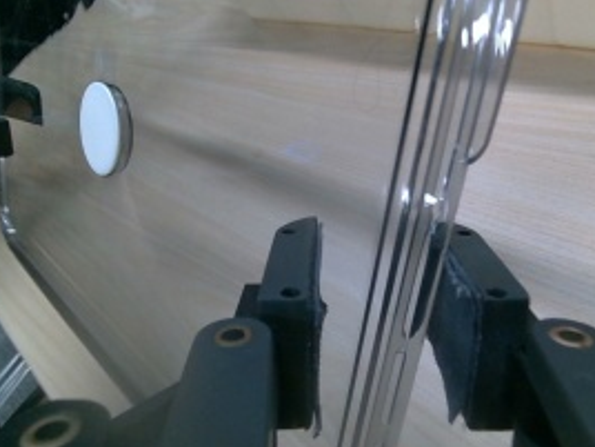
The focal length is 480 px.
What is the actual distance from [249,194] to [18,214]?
0.618ft

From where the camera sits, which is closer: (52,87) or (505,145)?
(505,145)

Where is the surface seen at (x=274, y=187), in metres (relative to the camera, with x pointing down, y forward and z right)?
(-0.017, 0.229, -0.010)

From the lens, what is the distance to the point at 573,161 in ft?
0.547

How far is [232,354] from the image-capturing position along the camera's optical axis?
6.4 cm

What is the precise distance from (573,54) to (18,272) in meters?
0.317

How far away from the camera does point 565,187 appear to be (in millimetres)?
163

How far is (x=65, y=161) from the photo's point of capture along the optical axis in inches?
12.64

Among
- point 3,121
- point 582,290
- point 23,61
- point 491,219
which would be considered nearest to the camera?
point 582,290

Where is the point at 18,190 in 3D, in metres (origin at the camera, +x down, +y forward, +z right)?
(-0.022, 0.330, -0.182)

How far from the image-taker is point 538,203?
0.164 metres

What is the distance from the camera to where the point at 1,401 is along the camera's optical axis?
1.221m

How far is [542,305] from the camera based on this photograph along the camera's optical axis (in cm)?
14.5

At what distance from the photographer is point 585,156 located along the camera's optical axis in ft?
0.544

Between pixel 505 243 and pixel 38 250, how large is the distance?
0.911 ft

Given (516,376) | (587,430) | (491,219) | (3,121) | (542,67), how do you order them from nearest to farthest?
1. (587,430)
2. (516,376)
3. (491,219)
4. (542,67)
5. (3,121)

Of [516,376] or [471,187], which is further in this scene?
[471,187]

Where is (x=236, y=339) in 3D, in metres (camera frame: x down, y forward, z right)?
(0.017, 0.070, -0.009)

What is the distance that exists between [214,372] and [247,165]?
194 millimetres

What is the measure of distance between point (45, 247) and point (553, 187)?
0.942ft

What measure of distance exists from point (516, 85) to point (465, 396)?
0.165 meters

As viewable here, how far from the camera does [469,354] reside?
7.2 cm

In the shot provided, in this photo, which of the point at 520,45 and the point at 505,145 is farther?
the point at 520,45
